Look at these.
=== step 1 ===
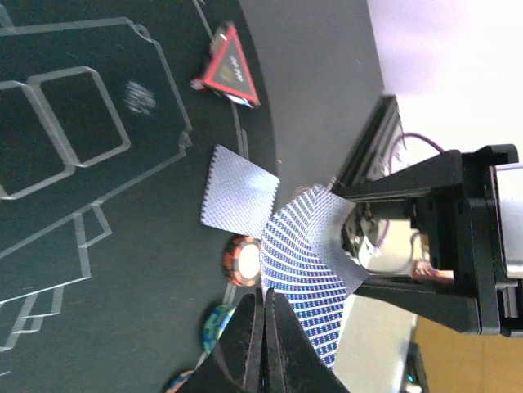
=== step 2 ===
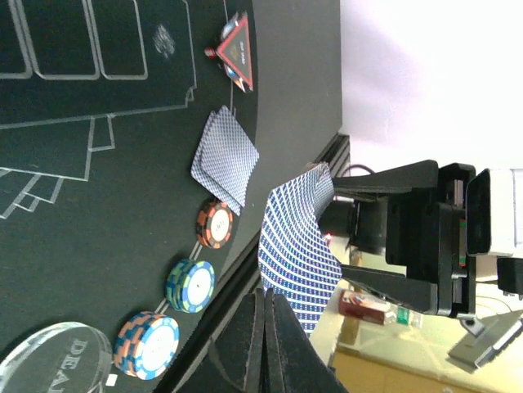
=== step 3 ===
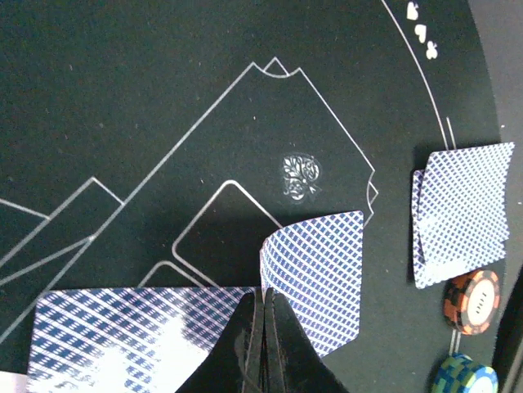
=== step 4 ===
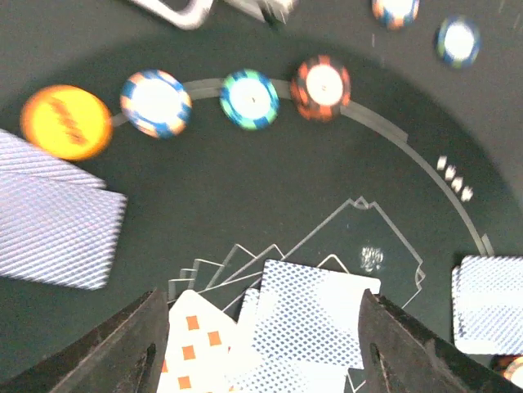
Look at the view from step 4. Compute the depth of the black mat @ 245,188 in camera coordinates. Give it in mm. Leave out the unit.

228

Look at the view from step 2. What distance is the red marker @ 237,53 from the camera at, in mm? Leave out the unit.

278

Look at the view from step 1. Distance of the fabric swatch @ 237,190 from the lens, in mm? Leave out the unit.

263

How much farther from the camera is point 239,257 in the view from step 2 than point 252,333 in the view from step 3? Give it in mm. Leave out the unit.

292

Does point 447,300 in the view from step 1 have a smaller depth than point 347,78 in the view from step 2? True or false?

true

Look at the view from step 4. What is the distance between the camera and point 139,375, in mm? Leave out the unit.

83

